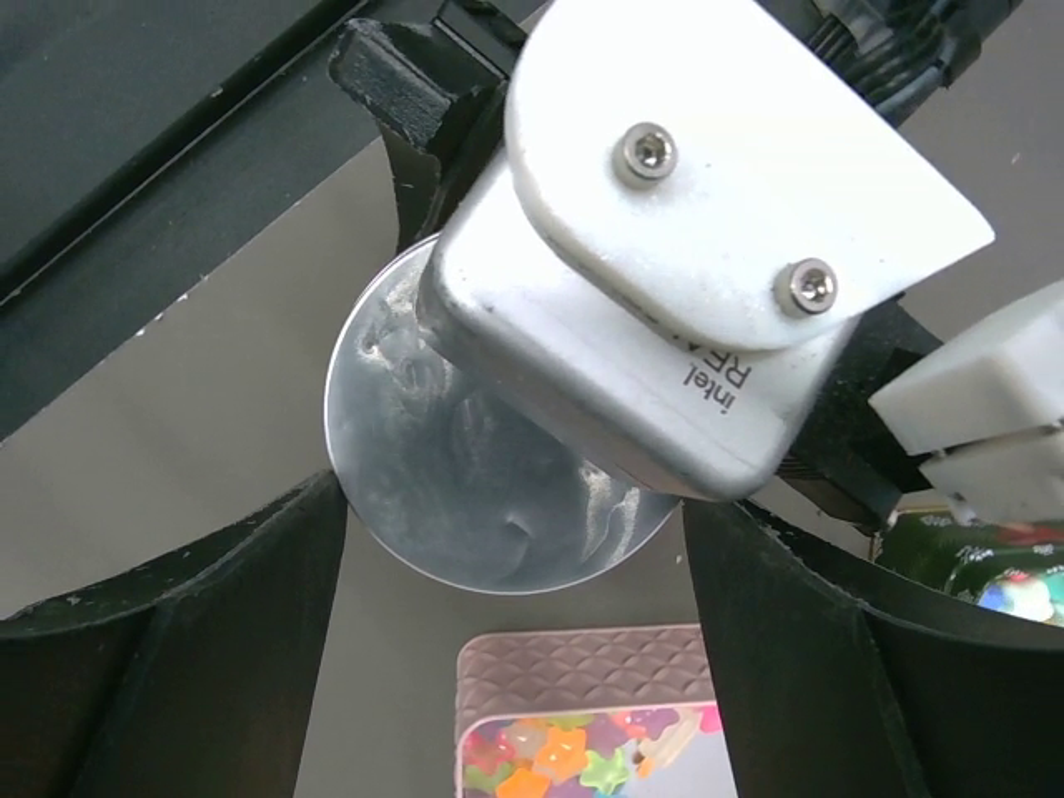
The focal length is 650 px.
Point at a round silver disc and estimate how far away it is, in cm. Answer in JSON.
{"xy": [467, 491], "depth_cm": 14.3}
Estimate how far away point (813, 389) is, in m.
0.063
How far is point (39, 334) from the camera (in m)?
0.238
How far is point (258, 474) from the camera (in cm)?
24.0
